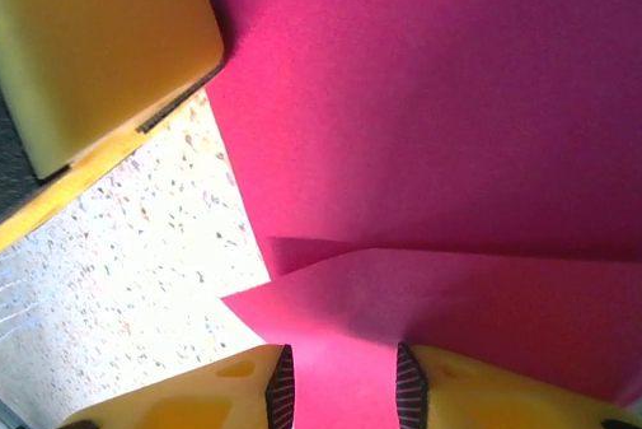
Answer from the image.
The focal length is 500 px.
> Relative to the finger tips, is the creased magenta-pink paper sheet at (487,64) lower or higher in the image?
higher
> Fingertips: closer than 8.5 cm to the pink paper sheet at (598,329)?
yes
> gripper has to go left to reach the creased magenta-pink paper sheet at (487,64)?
no
